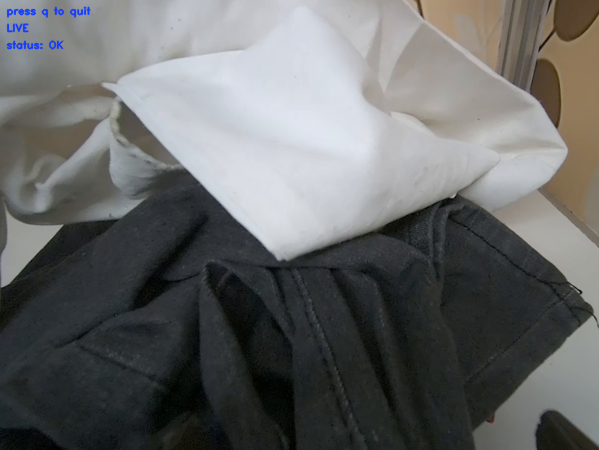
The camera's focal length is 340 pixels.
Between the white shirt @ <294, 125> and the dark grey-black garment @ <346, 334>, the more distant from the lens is the white shirt.
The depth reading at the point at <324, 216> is 130 mm.
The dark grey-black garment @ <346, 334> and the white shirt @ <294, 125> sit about 82 mm from each other.
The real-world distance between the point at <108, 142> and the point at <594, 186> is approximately 427 mm.
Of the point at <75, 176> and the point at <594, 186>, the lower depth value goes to the point at <75, 176>.
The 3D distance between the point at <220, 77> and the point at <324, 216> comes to 74 mm.
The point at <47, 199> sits 190 mm from the camera.
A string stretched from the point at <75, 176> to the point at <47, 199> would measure 16 mm.
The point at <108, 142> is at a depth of 175 mm.
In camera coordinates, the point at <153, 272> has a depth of 145 mm.
